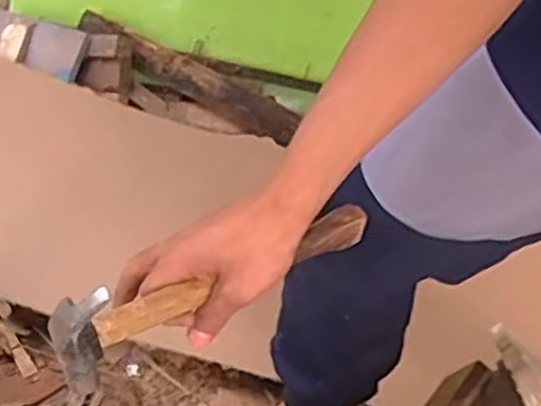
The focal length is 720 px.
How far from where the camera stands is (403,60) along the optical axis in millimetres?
462

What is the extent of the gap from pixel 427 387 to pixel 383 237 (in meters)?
0.58

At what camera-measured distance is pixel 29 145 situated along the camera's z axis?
1.27m

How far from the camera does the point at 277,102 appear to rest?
1.39 meters

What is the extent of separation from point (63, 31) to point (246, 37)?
34.8cm

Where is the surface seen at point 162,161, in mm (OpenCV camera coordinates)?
(-198, -75, 1322)

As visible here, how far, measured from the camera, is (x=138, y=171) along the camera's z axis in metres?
1.30

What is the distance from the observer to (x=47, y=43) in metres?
1.34

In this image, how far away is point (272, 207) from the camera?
47.3 centimetres

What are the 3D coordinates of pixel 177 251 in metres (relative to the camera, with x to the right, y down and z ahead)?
(-0.063, 0.032, 0.484)

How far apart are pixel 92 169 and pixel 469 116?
0.87 metres

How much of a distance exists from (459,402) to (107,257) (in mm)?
674

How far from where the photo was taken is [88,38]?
4.395ft

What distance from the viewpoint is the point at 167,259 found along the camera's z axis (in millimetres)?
488

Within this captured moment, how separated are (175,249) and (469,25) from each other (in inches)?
8.67

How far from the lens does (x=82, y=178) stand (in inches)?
50.26

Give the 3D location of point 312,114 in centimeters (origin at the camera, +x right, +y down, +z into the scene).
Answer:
(2.4, -5.4, 47.5)

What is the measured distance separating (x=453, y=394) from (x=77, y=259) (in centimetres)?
68.2
